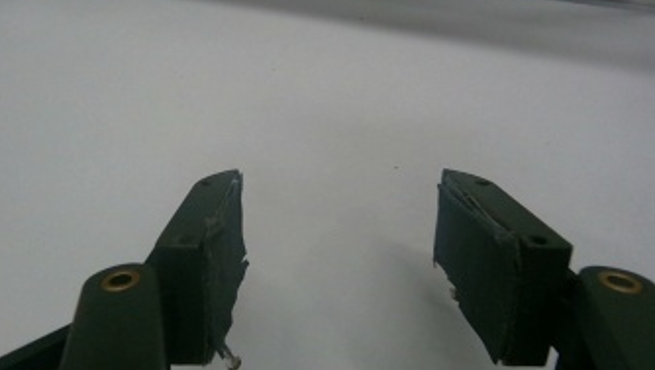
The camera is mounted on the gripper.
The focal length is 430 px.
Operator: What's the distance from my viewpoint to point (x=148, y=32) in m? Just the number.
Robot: 0.207
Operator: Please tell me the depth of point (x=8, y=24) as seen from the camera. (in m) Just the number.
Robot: 0.227
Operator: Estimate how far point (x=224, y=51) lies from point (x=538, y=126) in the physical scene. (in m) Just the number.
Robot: 0.132
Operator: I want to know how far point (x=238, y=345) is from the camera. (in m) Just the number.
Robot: 0.115
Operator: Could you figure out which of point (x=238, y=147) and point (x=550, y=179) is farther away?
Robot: point (x=238, y=147)
